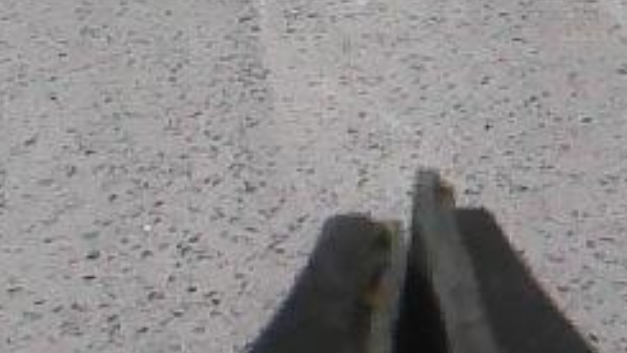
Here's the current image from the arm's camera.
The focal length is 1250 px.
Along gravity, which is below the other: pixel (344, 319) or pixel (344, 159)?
pixel (344, 159)
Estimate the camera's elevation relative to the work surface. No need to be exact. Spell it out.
fifteen centimetres
